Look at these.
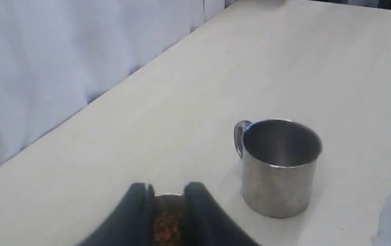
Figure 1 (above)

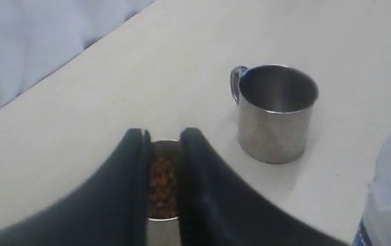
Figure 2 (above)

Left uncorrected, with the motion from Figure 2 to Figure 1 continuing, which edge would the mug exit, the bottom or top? bottom
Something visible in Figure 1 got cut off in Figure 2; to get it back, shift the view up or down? up
